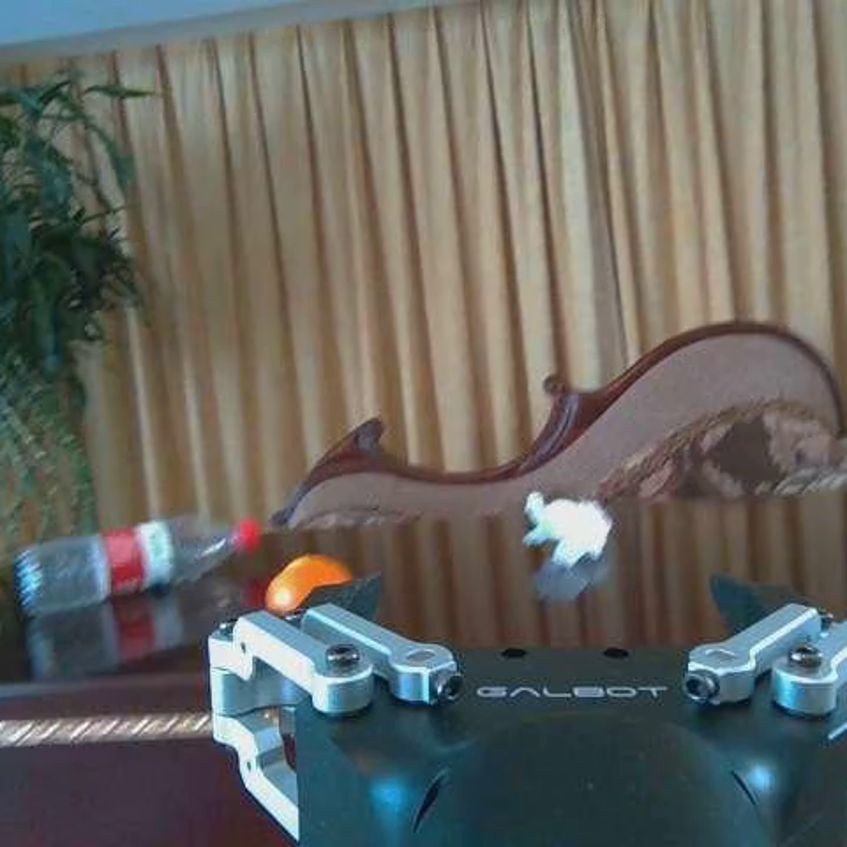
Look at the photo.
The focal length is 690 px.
Input: Can you estimate how wide the bottle at pixel column 85, row 569 actually is?
Output: around 5.9 cm
